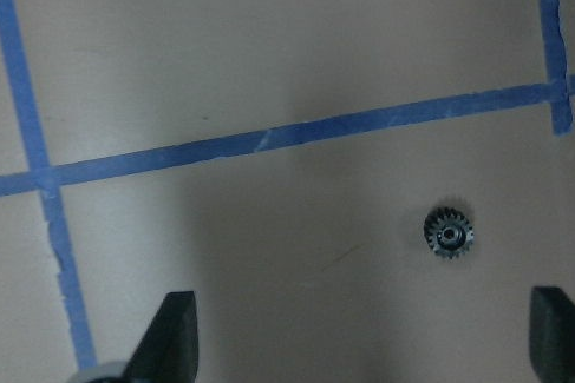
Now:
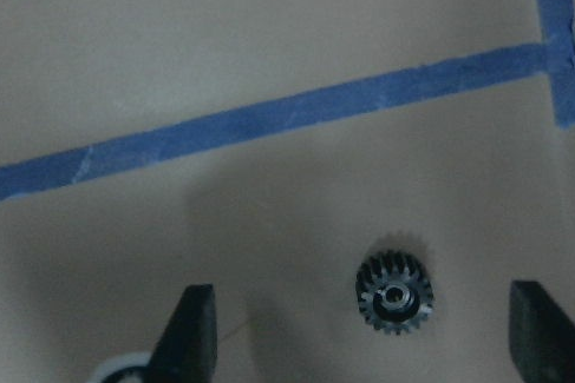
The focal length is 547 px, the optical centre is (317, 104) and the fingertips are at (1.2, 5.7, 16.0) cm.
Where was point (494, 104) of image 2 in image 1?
[516, 119]
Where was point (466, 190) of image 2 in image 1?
[497, 171]
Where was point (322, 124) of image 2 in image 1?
[411, 125]
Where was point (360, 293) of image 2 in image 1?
[428, 231]
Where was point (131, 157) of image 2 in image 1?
[293, 138]
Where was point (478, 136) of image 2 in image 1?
[506, 138]
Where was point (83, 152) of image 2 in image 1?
[263, 133]
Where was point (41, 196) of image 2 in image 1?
[234, 159]
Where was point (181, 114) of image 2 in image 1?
[325, 114]
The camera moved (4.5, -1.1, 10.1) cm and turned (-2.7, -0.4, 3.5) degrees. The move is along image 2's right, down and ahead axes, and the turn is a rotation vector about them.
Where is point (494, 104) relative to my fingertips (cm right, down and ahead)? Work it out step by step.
Same point in image 1: (516, 119)
Lens distortion: small
Without the rotation = (516, 119) rotated by (2.7, 0.4, -3.5) degrees = (520, 81)
Parallax in x = 520 − 494 = 26 px
Pixels from centre = 520 − 317 = 203 px
Depth = (focal length × move right − pixels from centre × move ahead) ÷ parallax = (547 × 4.5 − 203 × 10.1) ÷ 26 = (2461.5 − 2050.3) ÷ 26 = 411.2 ÷ 26 = 15.8 cm
Right of the camera = (x − centre x) × depth ÷ focal length = (494 − 317) × 15.8 ÷ 547 = 5.1 cm
Down from the camera = (y − centre y) × depth ÷ focal length = (104 − 104) × 15.8 ÷ 547 = 0.0 cm
From the fingertips = (right, down, depth) − fingertips = (5.1, 0.0, 15.8) − (1.2, 5.7, 16.0) = (3.9, -5.7, -0.2) cm
Between the fingers? no
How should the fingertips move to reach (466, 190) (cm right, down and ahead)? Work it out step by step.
Same point in image 1: (497, 171)
Lens distortion: small
Without the rotation = (497, 171) rotated by (2.7, 0.4, -3.5) degrees = (503, 134)
Parallax in y = 134 − 190 = -56 px
Pixels from centre = 134 − 104 = 30 px
Depth = (focal length × move down − pixels from centre × move ahead) ÷ parallax = (547 × (-1.1) − 30 × 10.1) ÷ (-56) = (-601.7 − 303) ÷ (-56) = -904.7 ÷ (-56) = 16.2 cm
Right of the camera = (x − centre x) × depth ÷ focal length = (466 − 317) × 16.2 ÷ 547 = 4.4 cm
Down from the camera = (y − centre y) × depth ÷ focal length = (190 − 104) × 16.2 ÷ 547 = 2.5 cm
From the fingertips = (right, down, depth) − fingertips = (4.4, 2.5, 16.2) − (1.2, 5.7, 16.0) = (3.2, -3.2, 0.2) cm
Between the fingers? no
